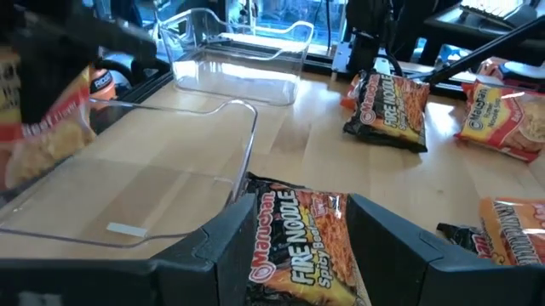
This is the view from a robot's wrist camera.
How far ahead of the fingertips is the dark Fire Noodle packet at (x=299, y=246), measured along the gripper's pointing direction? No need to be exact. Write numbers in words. one hundred millimetres
